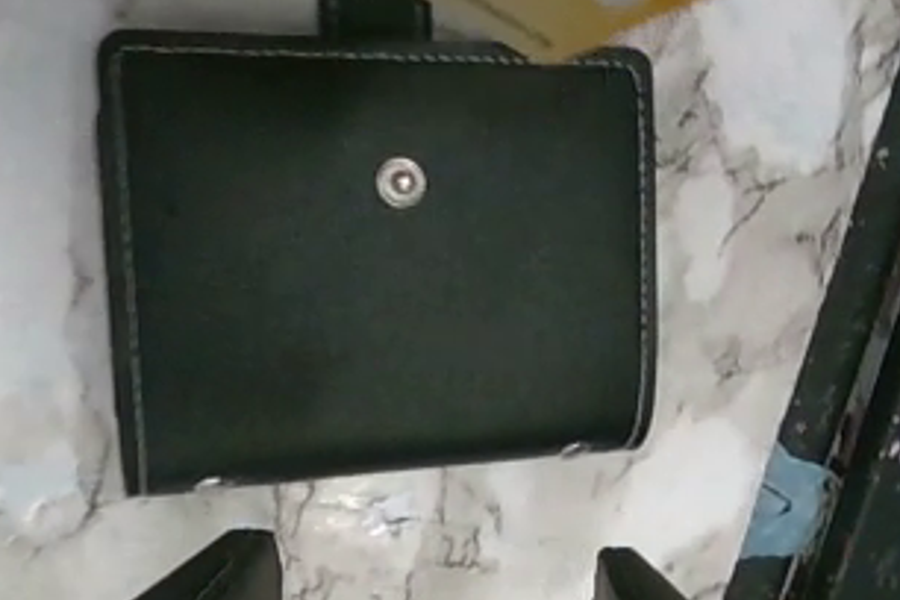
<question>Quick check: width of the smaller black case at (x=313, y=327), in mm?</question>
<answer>105 mm</answer>
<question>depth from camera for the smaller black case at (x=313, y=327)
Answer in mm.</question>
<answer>210 mm</answer>
